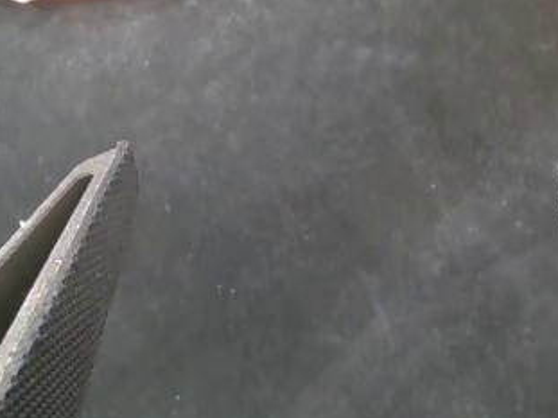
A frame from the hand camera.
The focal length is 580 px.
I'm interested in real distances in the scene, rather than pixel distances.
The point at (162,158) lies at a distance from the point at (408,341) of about 5 inches.
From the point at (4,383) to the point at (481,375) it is 8 inches.
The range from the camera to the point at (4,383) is 3 inches.
